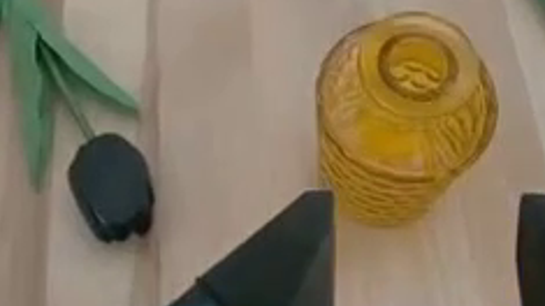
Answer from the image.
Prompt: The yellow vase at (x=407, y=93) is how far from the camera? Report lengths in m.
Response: approximately 0.272m

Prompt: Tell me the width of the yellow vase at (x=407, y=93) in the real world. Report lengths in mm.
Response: approximately 68mm

